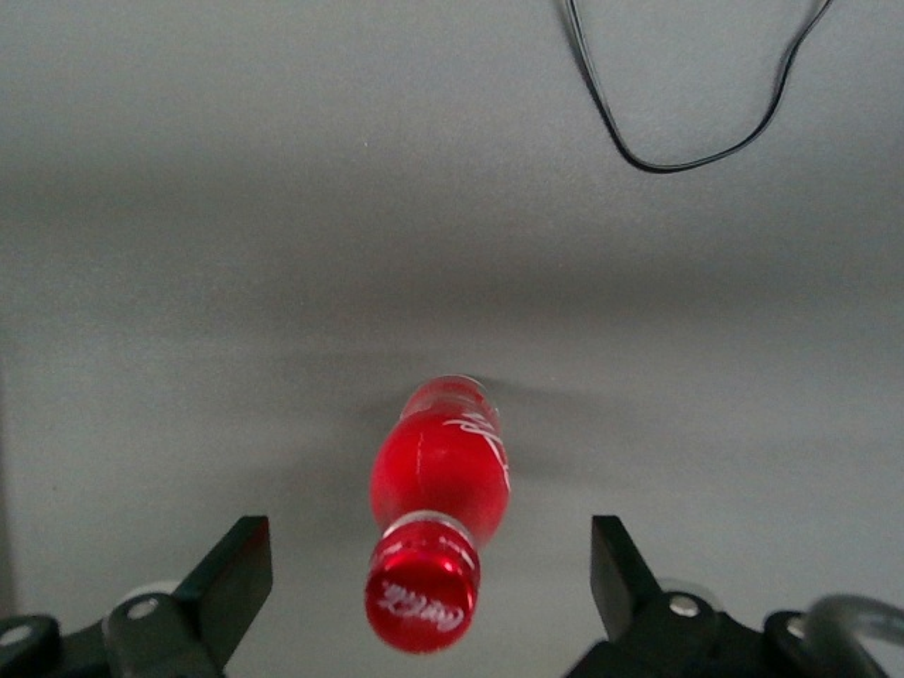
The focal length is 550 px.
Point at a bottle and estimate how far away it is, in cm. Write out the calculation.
Pixel: (441, 466)
Opposite edges: (373, 510), (502, 517)
Span in pixels = √((502 - 373)² + (517 - 510)²) = 129 px
Physical span ≈ 4.1 cm
Depth = focal length × physical span / span in pixels = 550 × 4.1 / 129 = 17.5 cm
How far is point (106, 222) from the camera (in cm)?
29.3
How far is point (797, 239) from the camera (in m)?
0.289
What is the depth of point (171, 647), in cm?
8.2
